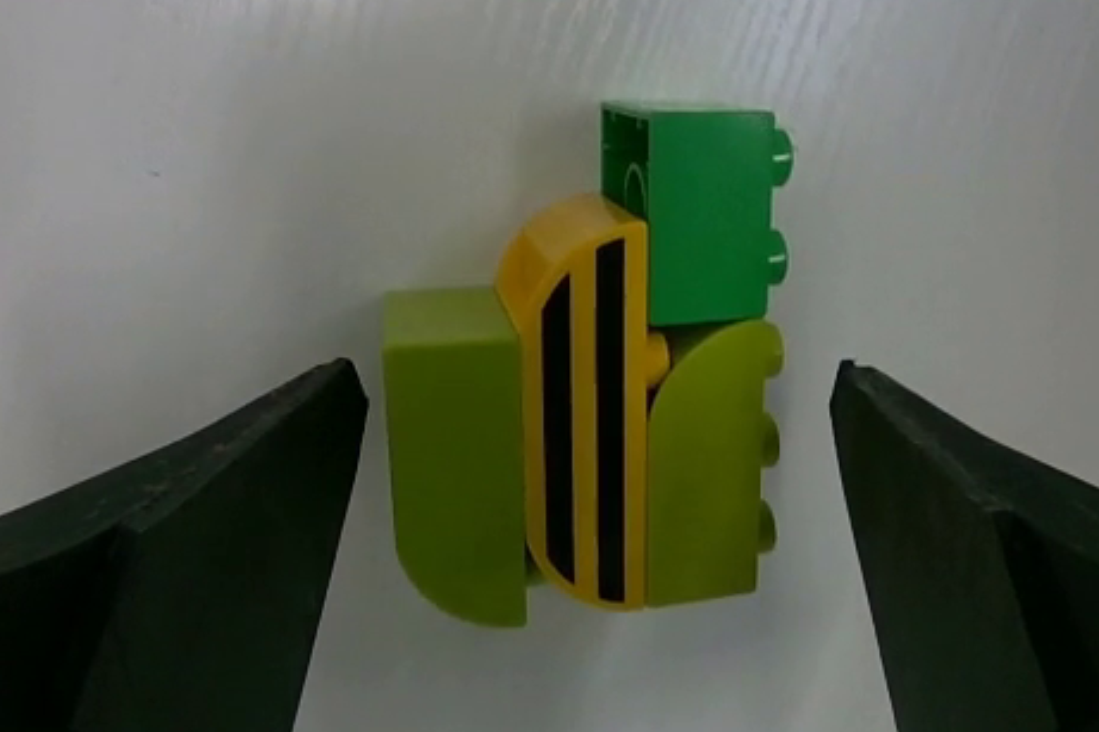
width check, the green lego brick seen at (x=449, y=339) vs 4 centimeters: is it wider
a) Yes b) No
b) No
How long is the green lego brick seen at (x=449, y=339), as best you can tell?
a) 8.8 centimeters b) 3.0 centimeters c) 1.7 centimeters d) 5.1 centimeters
d) 5.1 centimeters
